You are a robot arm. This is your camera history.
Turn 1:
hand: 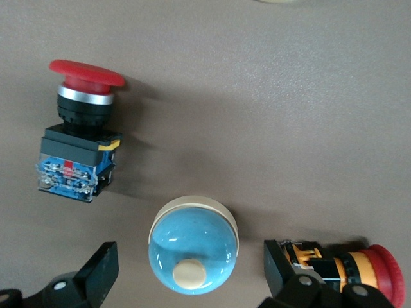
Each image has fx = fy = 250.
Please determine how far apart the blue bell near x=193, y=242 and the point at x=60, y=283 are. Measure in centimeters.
7.0cm
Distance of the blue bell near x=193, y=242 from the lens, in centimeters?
14.9cm
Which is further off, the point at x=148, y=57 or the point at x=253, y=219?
The point at x=253, y=219
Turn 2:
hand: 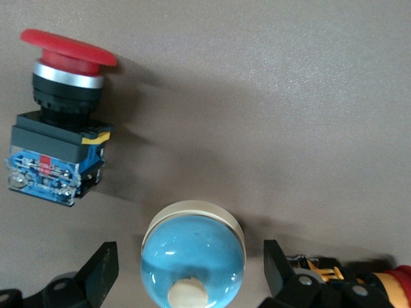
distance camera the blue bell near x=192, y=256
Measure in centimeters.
12.4cm
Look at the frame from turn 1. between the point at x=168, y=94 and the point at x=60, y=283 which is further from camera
The point at x=168, y=94
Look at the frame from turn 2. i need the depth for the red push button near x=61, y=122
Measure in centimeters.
11.6cm
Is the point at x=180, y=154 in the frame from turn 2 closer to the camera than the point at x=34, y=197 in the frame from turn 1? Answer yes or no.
Yes
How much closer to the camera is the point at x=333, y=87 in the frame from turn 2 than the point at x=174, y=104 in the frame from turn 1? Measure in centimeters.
3.0cm
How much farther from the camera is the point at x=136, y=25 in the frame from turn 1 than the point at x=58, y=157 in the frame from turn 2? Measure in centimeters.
3.5cm
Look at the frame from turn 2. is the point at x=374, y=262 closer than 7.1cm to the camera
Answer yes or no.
No
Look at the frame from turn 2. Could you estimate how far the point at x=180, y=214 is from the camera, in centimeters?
14.0cm
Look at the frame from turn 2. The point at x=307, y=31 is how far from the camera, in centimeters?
12.5cm
